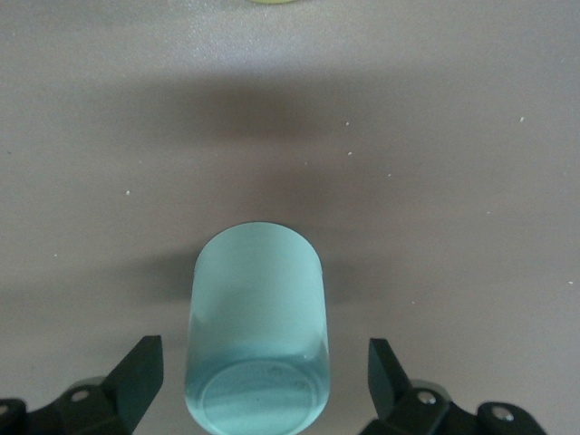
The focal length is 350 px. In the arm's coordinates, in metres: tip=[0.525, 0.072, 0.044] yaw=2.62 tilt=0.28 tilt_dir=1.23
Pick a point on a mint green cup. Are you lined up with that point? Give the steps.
Mint green cup: at (258, 373)
Where the gripper would land: (269, 346)
Offset right in the image ≈ -0.004 m
Offset up in the image ≈ 0.021 m (as if seen from straight overhead; perspective puts the point's pixel below the landing spot)
Image right, in the arm's axes = (cos(yaw), sin(yaw)) = (cos(2.62), sin(2.62)) = (-0.867, 0.498)
Image up, in the arm's axes = (-sin(yaw), cos(yaw)) = (-0.498, -0.867)
Move = offset right × image right + offset up × image up = -0.004 × (-0.867, 0.498) + 0.021 × (-0.498, -0.867) = (-0.007, -0.020) m
New position = tip + move = (0.525, 0.072) + (-0.007, -0.020) = (0.518, 0.052) m
Distance to move = √((-0.007)² + (-0.020)²) = 0.021 m
Lined up (within 0.02 m)? 0.021 ≥ 0.02, so no
